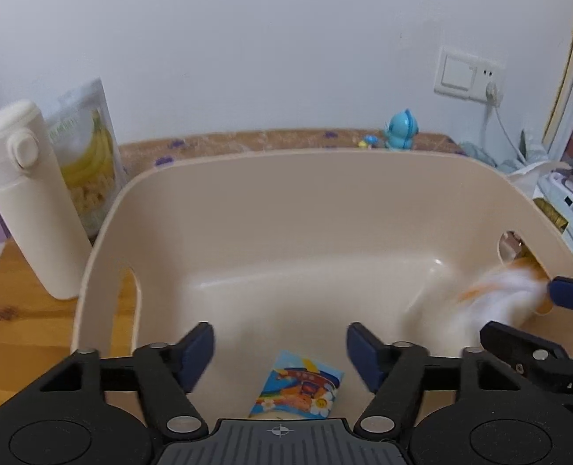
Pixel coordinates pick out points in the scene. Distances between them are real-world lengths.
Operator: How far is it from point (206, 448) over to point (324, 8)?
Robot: 51.2cm.
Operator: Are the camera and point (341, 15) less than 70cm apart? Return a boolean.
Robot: True
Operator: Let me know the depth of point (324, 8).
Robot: 39.8cm.
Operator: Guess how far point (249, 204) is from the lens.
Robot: 24.0cm.
